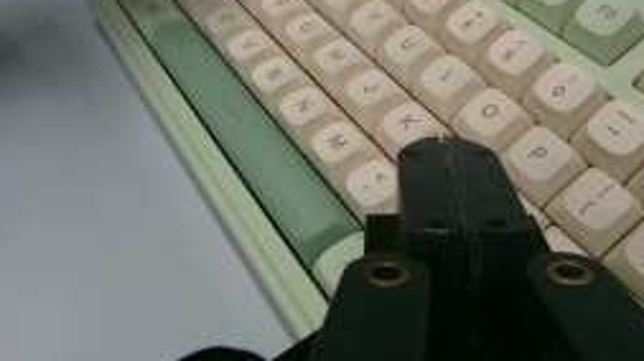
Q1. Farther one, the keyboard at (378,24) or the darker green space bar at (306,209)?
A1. keyboard

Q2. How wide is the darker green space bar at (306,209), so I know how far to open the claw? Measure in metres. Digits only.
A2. 0.017

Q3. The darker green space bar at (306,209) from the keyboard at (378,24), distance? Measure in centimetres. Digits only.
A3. 6.8

